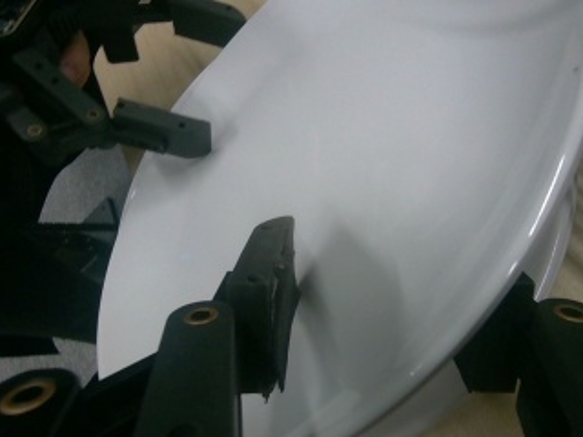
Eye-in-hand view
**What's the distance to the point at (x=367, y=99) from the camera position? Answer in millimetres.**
142 mm.

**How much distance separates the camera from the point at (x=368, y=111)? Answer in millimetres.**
137 mm.

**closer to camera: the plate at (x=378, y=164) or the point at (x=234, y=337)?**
The point at (x=234, y=337).

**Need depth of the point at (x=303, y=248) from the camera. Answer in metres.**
0.130 m.

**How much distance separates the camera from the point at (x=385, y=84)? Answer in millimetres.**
136 mm.

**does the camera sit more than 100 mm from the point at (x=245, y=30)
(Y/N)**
Y.

